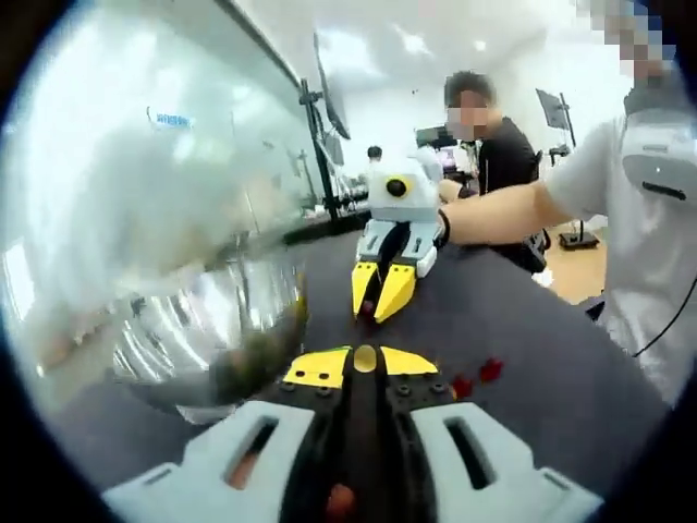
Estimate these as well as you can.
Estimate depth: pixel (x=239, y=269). The camera is 26.3 centimeters from pixel (x=239, y=269).
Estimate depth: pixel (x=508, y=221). The camera is 31.3 centimeters from pixel (x=508, y=221).
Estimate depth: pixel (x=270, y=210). The camera is 131.1 centimeters from pixel (x=270, y=210).
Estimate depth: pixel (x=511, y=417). The camera is 9.4 centimeters from pixel (x=511, y=417).
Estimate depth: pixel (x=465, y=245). The camera is 40.4 centimeters from pixel (x=465, y=245).
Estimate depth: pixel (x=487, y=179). The camera is 72.6 centimeters from pixel (x=487, y=179).
